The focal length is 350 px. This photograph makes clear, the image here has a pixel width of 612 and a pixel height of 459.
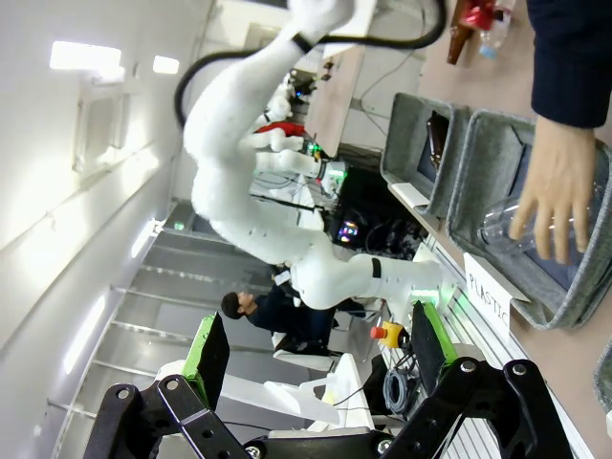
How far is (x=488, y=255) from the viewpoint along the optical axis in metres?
0.521

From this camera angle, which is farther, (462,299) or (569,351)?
(462,299)

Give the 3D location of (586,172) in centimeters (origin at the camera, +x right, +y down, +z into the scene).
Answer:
(27.0, -6.1, 25.4)

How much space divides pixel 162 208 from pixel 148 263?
0.934m

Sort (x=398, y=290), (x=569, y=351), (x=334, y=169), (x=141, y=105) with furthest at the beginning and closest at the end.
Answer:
(x=141, y=105) > (x=334, y=169) > (x=398, y=290) > (x=569, y=351)

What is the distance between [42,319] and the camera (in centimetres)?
218.7

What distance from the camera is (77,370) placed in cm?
270.3

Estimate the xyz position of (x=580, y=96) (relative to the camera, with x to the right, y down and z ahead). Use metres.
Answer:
(0.246, -0.125, 0.223)

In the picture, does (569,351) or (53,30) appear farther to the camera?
(53,30)

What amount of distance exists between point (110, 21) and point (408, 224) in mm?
2982

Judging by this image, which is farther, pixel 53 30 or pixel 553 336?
pixel 53 30

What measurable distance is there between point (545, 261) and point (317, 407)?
2.469ft

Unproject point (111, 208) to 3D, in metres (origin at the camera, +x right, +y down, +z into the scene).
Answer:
(-2.009, -0.282, 3.226)

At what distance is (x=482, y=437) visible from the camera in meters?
0.603

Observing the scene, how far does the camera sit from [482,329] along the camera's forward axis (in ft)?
2.276

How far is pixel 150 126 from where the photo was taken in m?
3.839

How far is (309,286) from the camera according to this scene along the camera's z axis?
84.1 cm

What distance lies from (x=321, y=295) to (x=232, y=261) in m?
4.315

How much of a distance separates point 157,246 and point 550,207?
5092mm

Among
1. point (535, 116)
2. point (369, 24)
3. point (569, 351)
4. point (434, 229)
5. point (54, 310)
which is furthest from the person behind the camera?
point (54, 310)

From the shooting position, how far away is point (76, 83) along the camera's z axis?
2115mm

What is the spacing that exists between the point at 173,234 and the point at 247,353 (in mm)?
2339

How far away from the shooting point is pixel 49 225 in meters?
2.139
